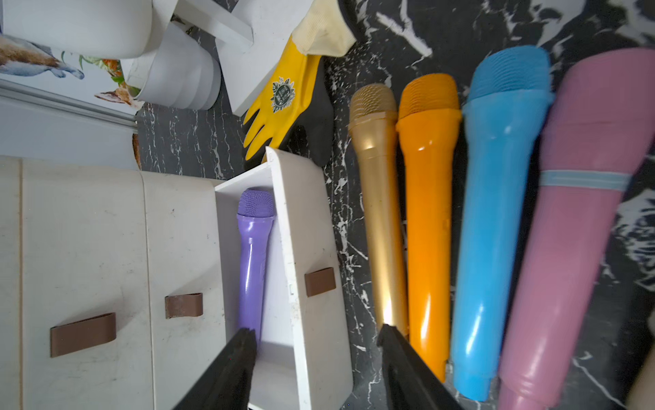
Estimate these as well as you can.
- How far does the hand have to reach forward to get level with the beige microphone @ 374,111? Tell me briefly.
- Around 15.2 centimetres forward.
- Relative to the hand, does the beige microphone @ 374,111 fall on the left or right? Answer in a sentence.
- Pretty sure it's right.
- Looking at the wrist camera feed, what's the up/down separation between the beige microphone @ 374,111 and the gripper's pointing line? Answer in a sentence.
- You need 6.8 centimetres up.
